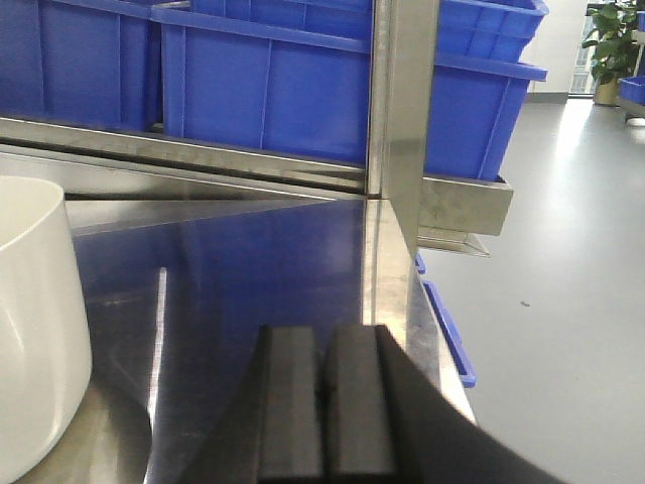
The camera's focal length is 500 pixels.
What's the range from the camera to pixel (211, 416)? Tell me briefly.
It's 0.274 m away.

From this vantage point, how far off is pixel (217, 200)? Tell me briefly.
About 0.603 m.

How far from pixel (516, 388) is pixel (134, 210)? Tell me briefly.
They're about 1.132 m apart.

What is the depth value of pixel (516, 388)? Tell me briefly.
Roughly 1.314 m from the viewpoint.

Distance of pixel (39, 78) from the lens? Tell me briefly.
About 0.621 m.

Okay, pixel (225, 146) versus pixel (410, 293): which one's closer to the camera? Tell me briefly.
Closer: pixel (410, 293)

